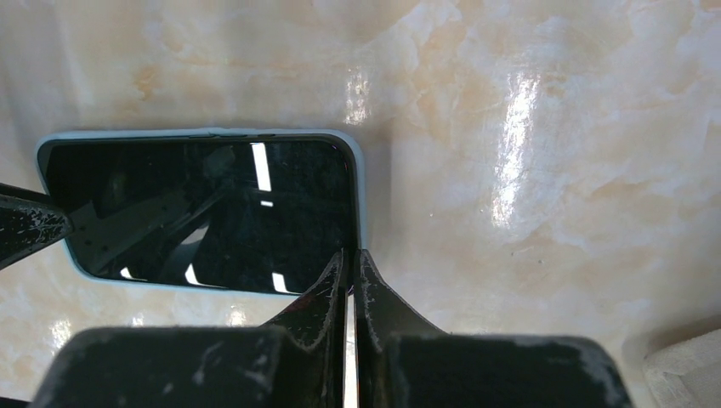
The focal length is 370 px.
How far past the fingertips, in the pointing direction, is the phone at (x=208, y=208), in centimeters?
2.4 centimeters
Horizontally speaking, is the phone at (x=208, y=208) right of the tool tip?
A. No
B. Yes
A
